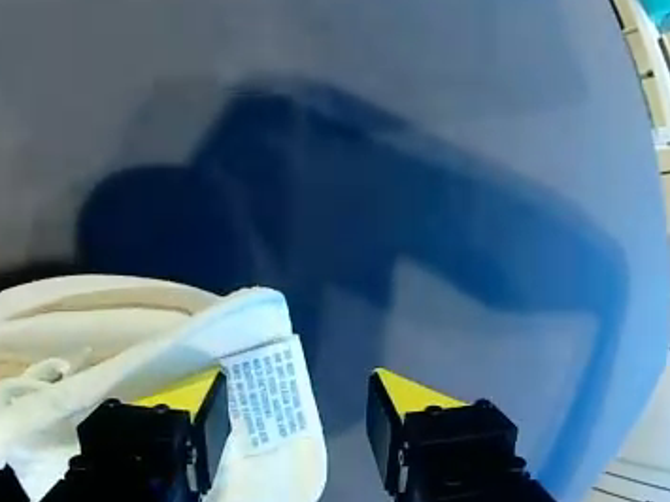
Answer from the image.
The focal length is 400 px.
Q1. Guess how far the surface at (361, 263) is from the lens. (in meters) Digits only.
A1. 0.206

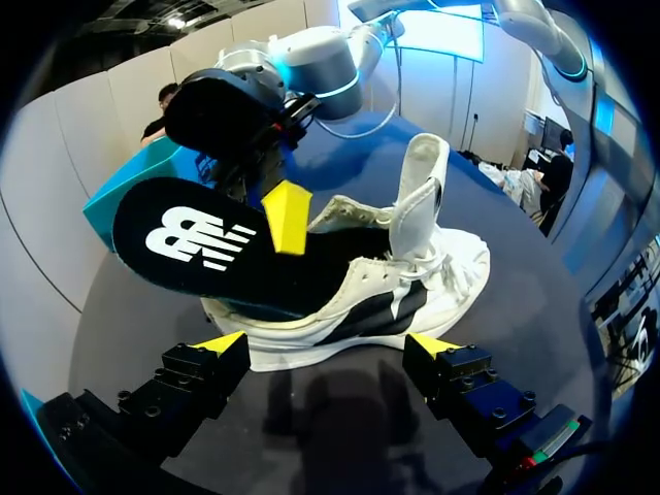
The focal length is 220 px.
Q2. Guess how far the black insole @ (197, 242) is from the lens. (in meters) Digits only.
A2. 0.084

